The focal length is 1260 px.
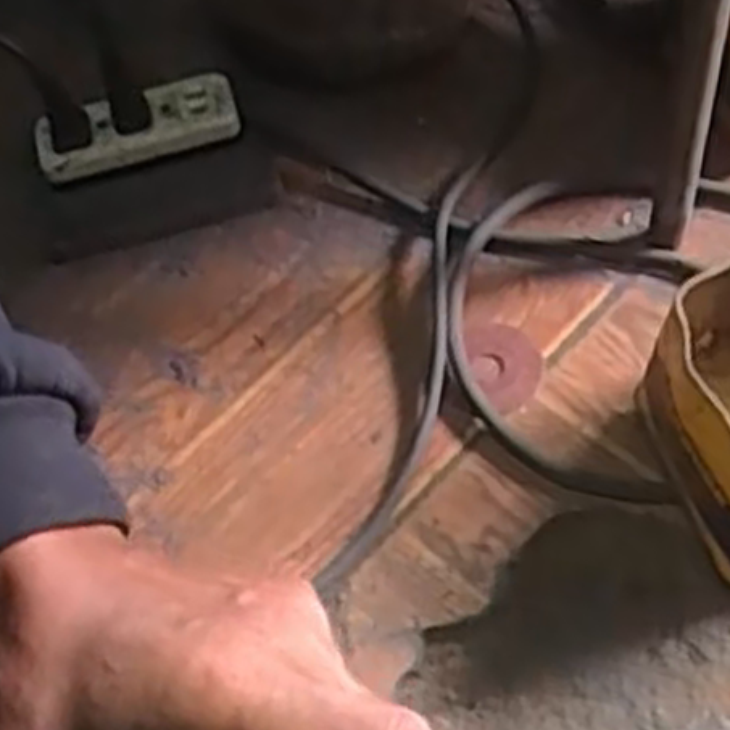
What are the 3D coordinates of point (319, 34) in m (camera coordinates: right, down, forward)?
(-0.023, -0.176, 0.672)

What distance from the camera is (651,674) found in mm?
559

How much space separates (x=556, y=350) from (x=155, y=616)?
364mm

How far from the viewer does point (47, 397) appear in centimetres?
35.2

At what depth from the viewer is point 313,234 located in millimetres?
694

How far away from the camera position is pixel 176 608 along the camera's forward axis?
315 mm

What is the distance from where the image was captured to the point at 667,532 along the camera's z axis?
0.576 metres

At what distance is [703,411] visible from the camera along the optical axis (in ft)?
1.650

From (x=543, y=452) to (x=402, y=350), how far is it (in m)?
0.094

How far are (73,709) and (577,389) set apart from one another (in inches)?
14.57

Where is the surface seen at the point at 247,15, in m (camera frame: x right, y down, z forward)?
(-0.064, -0.193, 0.700)

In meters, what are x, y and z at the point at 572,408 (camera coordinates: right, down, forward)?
(0.103, 0.022, 0.613)

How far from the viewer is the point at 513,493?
0.592 meters

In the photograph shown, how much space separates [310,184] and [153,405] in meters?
0.156

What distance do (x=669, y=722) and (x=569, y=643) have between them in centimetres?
5.5

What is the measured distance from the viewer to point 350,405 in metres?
0.630

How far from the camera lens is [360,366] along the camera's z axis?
0.641 m
